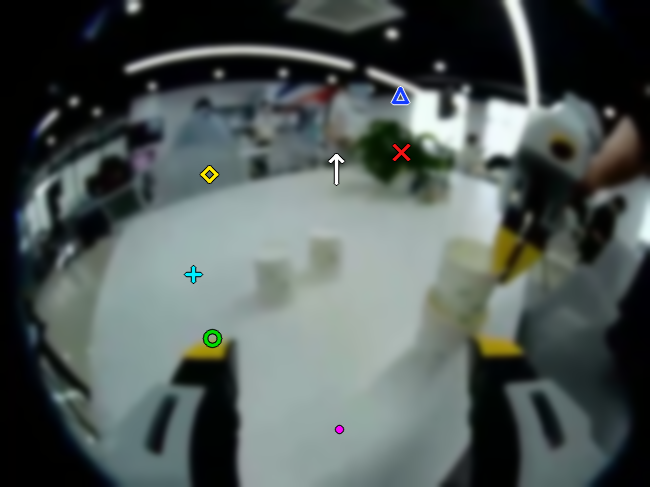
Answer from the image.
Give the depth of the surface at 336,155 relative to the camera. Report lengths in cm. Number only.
151.0
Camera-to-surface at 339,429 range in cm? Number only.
16.6
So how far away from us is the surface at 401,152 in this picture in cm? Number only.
70.3
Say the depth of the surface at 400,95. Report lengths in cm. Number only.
468.9
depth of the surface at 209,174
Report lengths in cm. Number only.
86.5
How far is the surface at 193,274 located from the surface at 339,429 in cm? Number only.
39.0
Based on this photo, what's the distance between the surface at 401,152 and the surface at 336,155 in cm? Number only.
92.3
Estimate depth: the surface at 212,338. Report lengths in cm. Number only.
24.7
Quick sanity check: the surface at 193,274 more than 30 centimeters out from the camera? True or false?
True.
